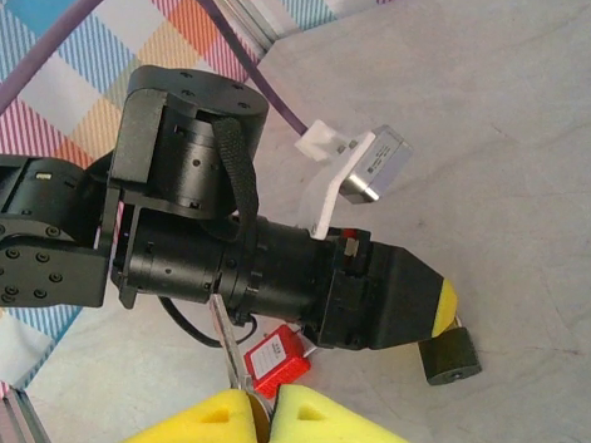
- Depth reading at point <526, 107> in centimeters?
- 41.1 cm
- point <251, 52> further than 40 cm from cam
- Yes
- I need to know which of point <31, 255> and point <385, 311> is farther from the camera.
- Point <385, 311>
- Need to know if point <246, 427> is further from the camera than point <434, 124>.
- No
- Between point <251, 52> and point <385, 311>, what's the distance in centimeters?
- 75.1 cm
